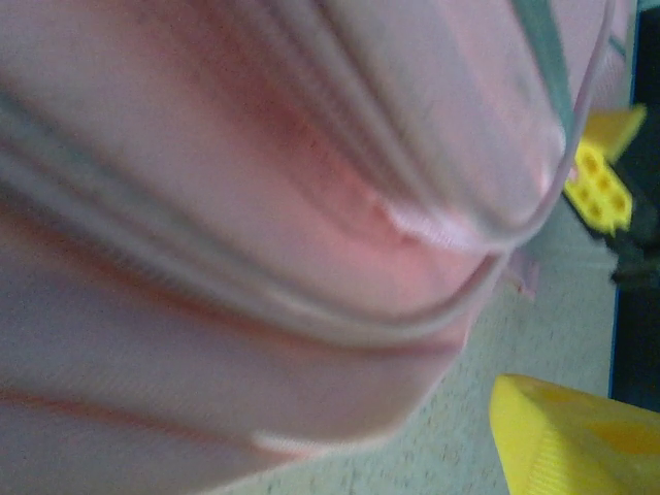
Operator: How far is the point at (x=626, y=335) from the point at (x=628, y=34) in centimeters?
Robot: 37.1 cm
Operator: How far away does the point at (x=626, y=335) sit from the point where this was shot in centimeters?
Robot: 51.2 cm
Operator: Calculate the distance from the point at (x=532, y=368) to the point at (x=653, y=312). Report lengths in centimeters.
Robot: 30.3 cm
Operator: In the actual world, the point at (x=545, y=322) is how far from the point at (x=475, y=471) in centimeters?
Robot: 13.8 cm
